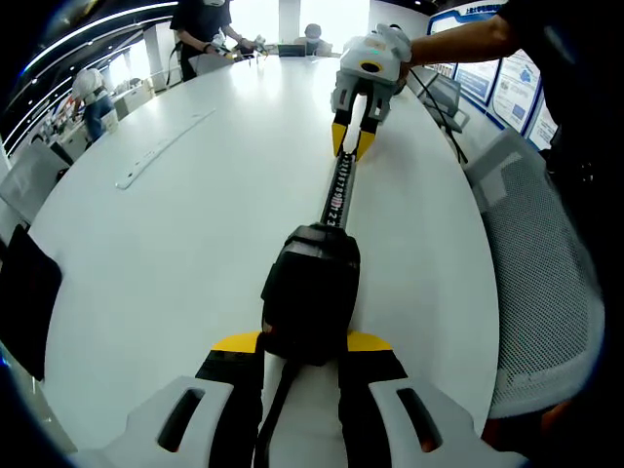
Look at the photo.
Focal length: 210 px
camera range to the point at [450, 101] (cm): 166.5
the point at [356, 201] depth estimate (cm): 24.3
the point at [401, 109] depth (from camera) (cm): 48.5
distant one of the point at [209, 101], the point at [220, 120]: point at [209, 101]
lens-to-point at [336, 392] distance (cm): 12.5
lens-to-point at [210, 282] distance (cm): 17.6
